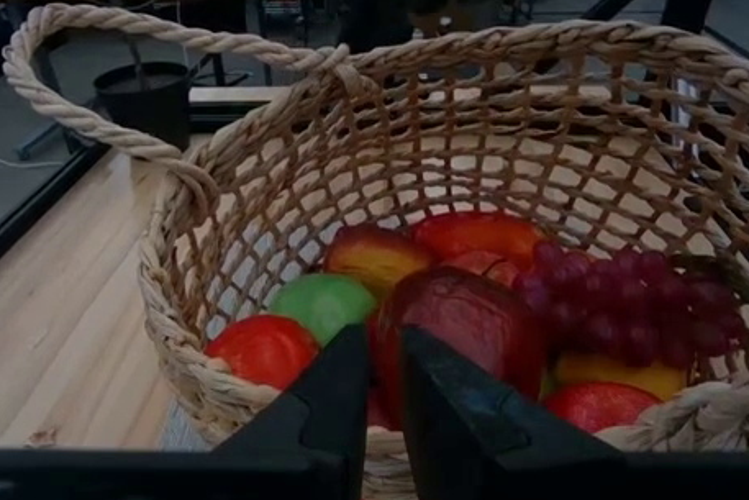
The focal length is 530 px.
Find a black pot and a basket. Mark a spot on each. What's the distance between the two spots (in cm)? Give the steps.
Black pot: at (149, 110), depth ≈ 65.4 cm
Basket: at (644, 146), depth ≈ 30.0 cm
Difference across the image ≈ 42.8 cm
Depth difference = 65.4 - 30.0 = 35.4 cm
Straight-line distance = √(difference across the image² + depth difference²) = √(42.8² + 35.4²) = 55.5 cm
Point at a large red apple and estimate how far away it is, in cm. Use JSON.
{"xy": [597, 404], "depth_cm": 22.2}
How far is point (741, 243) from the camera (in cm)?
26.4
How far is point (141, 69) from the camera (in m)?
0.67
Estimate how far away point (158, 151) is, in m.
0.24
